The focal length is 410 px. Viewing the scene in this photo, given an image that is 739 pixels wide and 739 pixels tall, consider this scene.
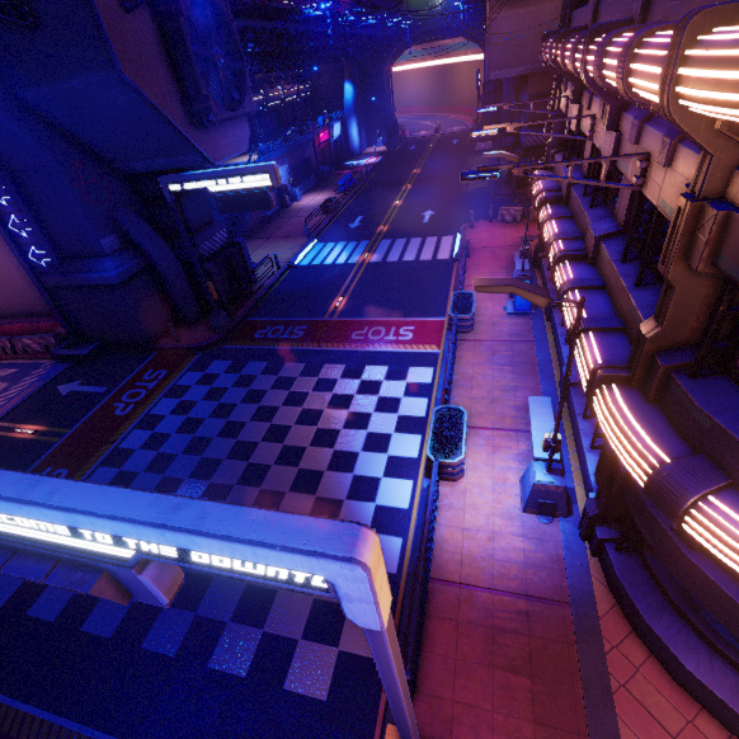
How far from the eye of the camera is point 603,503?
880 cm

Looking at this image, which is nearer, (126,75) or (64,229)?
(126,75)

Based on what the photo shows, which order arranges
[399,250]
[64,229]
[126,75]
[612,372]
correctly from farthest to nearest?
1. [399,250]
2. [64,229]
3. [126,75]
4. [612,372]

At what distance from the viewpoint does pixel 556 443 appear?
9.66 m

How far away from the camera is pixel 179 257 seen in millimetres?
21182

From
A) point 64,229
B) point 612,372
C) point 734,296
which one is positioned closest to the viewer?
point 734,296

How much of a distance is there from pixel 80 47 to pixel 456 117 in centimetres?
7251

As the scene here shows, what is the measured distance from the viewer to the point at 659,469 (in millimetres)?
5635

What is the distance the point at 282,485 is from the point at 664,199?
37.0 ft

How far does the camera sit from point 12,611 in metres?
10.2

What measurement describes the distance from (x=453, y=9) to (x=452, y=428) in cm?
5817

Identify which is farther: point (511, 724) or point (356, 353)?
point (356, 353)

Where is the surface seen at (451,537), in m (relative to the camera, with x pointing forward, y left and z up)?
(10.19, -2.03, -4.20)

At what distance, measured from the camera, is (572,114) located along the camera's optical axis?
565 inches

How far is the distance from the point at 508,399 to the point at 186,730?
11.9m

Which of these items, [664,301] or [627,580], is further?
[627,580]

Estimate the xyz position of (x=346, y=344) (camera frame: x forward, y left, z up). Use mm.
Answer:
(18276, 1085, 1119)

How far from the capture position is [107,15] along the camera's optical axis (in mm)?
12313

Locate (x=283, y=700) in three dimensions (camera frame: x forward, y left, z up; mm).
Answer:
(8089, 1732, -6638)

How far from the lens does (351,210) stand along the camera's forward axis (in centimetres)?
3535

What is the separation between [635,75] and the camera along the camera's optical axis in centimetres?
566

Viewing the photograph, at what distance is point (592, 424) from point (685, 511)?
6.58m

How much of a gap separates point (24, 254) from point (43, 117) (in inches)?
273
